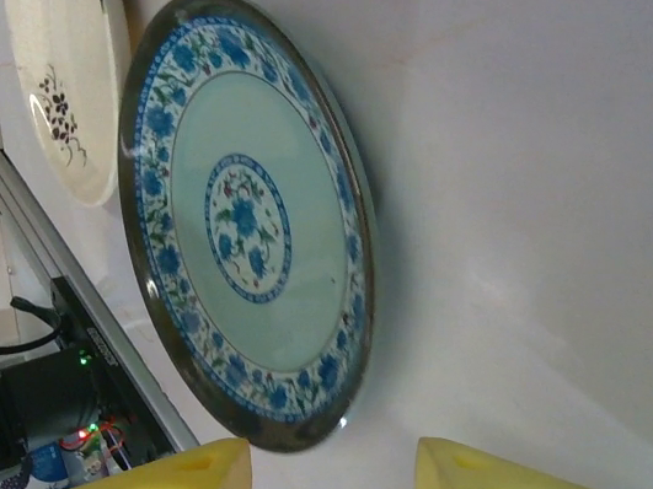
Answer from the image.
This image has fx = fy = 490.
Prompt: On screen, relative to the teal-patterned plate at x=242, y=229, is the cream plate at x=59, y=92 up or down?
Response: Up

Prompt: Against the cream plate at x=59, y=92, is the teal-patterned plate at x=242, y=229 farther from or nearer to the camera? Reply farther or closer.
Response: Closer

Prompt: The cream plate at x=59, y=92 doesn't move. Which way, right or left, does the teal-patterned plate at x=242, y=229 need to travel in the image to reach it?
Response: Left

